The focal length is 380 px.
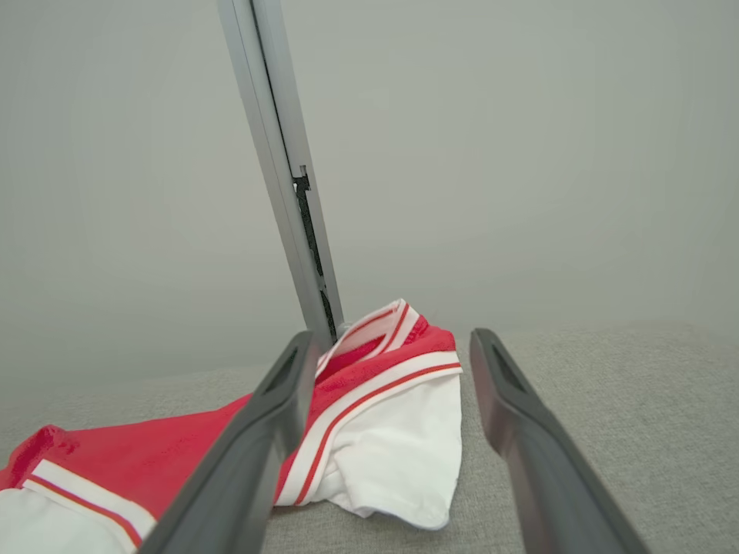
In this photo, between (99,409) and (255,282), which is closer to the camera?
(99,409)

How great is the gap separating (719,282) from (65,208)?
3.475ft

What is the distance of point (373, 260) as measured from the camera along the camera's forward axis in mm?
610

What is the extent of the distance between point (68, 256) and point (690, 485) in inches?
30.01

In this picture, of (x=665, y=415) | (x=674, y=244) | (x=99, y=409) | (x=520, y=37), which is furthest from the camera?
(x=674, y=244)

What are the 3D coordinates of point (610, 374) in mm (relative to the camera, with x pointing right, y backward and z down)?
(190, -284, 77)

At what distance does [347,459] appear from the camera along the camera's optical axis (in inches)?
8.47

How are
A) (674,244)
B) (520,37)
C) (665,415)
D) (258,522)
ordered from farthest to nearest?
(674,244) → (520,37) → (665,415) → (258,522)

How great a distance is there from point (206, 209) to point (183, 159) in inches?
2.79

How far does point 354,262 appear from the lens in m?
0.611

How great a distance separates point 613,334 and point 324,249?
1.344 ft

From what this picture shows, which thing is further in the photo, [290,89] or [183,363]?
[183,363]

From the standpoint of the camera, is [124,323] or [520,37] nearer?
[520,37]

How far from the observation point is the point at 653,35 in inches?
19.05

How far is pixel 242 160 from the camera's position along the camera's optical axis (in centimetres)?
54.2

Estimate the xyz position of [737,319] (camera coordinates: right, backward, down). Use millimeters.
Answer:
(688, -653, 78)

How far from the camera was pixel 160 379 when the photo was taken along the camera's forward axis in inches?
14.86

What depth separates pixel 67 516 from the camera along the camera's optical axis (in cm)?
21.7

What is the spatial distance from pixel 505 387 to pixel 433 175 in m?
0.511

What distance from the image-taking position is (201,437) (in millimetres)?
266

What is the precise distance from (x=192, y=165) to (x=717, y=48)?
2.395 feet

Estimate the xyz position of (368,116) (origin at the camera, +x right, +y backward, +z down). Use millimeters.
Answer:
(-2, -527, -216)

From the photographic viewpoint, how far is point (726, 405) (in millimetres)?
239
